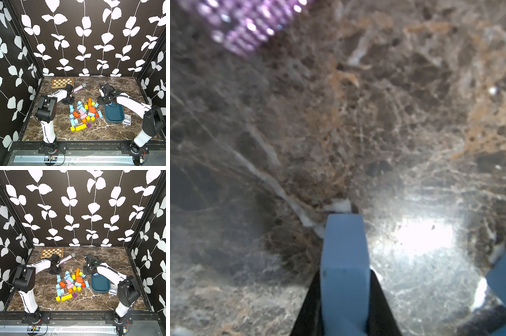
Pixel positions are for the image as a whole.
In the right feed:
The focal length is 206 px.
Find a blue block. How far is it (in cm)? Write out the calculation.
Location: (344, 244)
Edge pixels: (320, 282), (370, 282)
Size in the image = 370 - 320 = 50 px
Real size ≈ 1.6 cm
Distance from the camera = focal length * real size / size in the image = 206 * 1.6 / 50 = 6.6 cm
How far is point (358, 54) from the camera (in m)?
0.07
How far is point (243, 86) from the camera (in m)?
0.07
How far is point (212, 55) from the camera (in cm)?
6.8
